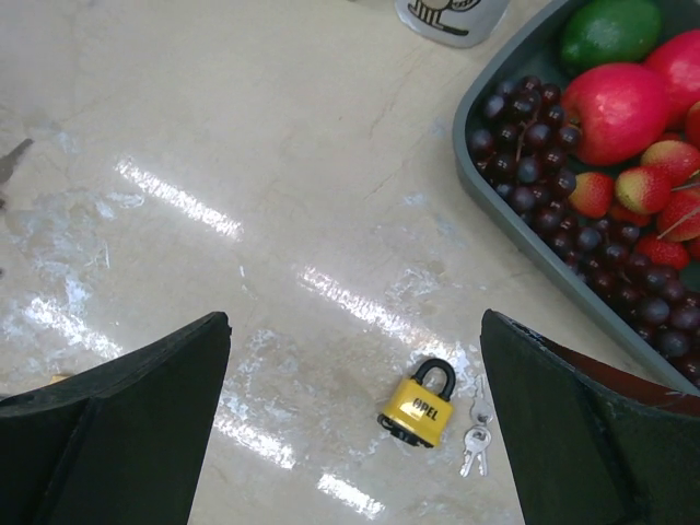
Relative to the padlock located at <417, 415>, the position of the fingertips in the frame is higher.
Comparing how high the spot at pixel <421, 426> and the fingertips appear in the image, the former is lower.
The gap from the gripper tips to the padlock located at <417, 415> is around 20.6 cm.
